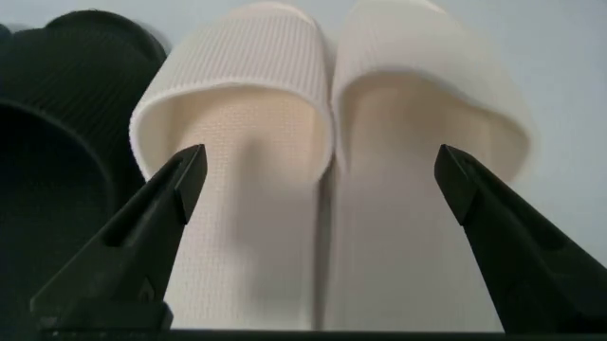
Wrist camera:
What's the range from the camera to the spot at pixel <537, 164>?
I'd estimate 7.9 inches.
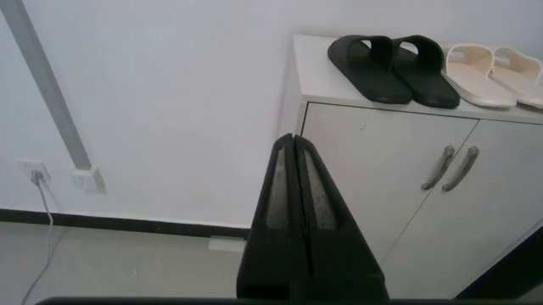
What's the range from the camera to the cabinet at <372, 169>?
I'd estimate 14.0 inches.
